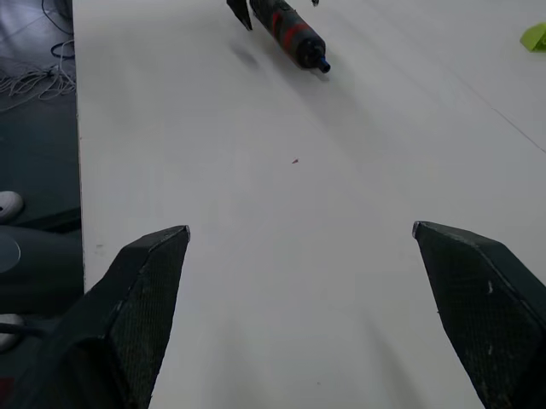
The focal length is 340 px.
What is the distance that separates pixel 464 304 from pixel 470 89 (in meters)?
0.350

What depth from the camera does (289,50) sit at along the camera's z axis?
334mm

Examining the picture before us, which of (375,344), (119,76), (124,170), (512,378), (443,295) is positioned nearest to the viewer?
(512,378)

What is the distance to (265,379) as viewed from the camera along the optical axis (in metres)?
0.165

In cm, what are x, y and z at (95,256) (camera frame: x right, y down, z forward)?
(-11.2, 3.2, 21.2)

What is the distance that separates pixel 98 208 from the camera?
0.232 m

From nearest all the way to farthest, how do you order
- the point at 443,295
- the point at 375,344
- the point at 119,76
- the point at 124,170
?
the point at 443,295
the point at 375,344
the point at 124,170
the point at 119,76

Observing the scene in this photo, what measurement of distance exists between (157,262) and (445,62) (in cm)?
41.6

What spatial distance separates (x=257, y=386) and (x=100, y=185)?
17.7 centimetres

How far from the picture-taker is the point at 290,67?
0.345 meters

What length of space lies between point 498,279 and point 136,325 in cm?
7.2

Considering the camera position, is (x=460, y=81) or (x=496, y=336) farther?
(x=460, y=81)

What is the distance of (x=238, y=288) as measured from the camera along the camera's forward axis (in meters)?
0.197

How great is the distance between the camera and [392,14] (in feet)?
1.450

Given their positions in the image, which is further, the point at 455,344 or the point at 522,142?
the point at 522,142

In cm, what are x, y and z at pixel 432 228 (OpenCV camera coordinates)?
(4.5, 0.6, 9.4)

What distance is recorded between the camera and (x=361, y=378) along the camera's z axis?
170mm

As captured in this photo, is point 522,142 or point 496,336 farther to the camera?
point 522,142

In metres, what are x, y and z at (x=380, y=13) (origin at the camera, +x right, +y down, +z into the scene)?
(0.146, -0.258, 0.441)

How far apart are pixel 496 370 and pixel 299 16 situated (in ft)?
1.161

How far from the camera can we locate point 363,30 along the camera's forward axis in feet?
1.335

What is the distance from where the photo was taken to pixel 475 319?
2.83 inches
